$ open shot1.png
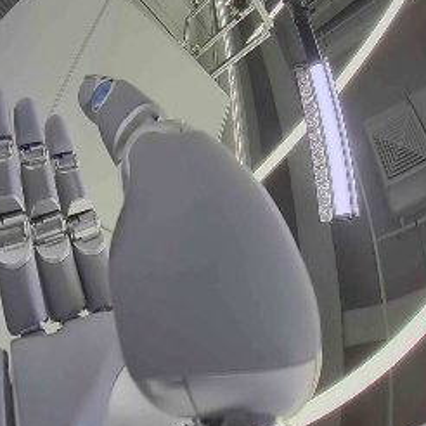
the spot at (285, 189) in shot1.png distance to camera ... 248.0 cm
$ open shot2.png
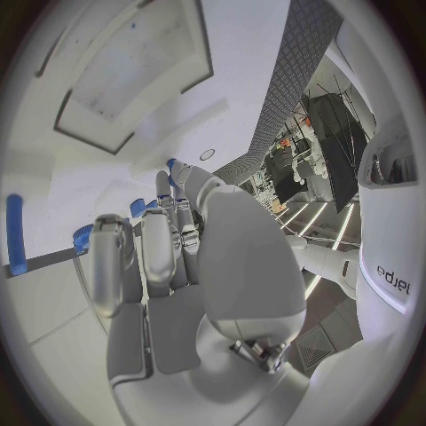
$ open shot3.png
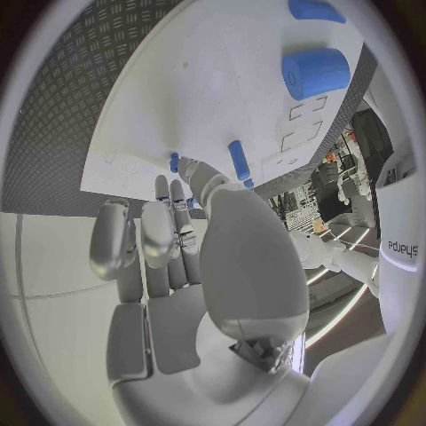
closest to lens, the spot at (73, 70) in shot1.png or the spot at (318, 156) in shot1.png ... the spot at (318, 156) in shot1.png
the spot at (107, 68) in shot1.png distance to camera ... 93.4 cm
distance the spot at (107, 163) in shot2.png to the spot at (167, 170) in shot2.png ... 7.3 cm
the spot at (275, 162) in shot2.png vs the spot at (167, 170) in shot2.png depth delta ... 155.6 cm
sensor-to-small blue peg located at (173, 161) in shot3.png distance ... 12.6 cm
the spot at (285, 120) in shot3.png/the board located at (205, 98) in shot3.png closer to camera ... the board located at (205, 98) in shot3.png
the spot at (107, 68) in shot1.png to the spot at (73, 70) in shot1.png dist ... 17.3 cm
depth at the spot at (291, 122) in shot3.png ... 11.5 cm
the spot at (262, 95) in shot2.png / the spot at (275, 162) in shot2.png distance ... 197.8 cm
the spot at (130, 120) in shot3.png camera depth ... 8.0 cm
